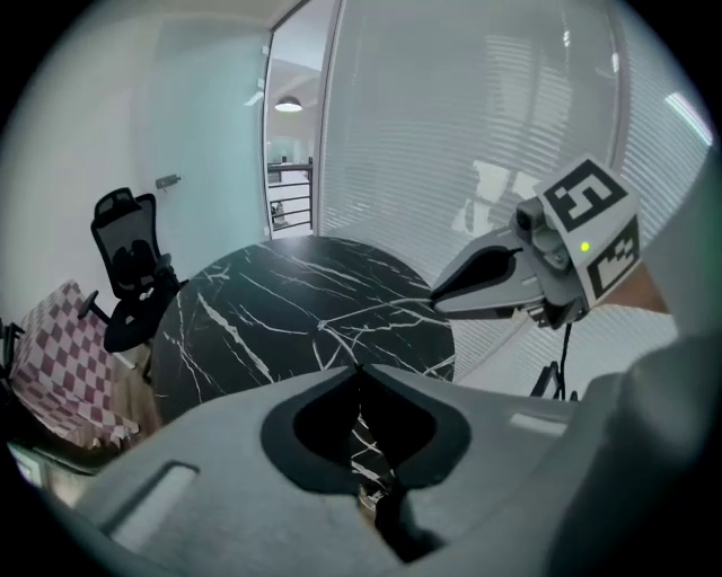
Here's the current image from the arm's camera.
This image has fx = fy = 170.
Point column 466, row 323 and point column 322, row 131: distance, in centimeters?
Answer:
Around 111.2 cm.
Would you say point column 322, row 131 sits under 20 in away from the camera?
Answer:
No.
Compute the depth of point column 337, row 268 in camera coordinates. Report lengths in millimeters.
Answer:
Around 567 mm.
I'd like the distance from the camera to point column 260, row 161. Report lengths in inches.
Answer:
Around 48.2 in.
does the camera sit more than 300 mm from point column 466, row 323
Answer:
Yes.
